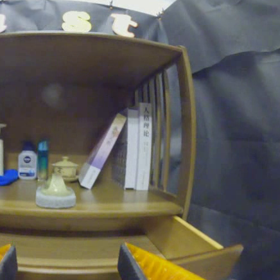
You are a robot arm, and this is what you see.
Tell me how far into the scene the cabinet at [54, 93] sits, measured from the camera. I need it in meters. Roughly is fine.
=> 0.65
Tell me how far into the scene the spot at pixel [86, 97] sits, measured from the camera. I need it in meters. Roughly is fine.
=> 0.69
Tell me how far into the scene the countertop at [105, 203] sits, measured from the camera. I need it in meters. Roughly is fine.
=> 0.39
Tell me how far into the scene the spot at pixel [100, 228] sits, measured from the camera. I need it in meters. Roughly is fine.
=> 0.45
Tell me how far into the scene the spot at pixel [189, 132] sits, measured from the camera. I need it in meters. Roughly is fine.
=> 0.41
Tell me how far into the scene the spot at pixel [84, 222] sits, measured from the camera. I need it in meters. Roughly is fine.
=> 0.43
